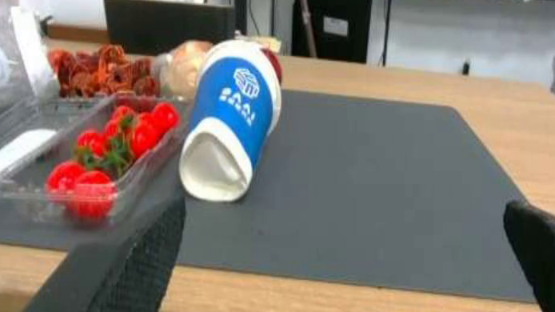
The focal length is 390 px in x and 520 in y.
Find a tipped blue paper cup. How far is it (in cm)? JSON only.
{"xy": [233, 118], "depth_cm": 32.2}
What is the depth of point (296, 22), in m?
2.72
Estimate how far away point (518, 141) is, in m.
0.49
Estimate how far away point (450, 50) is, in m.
2.78
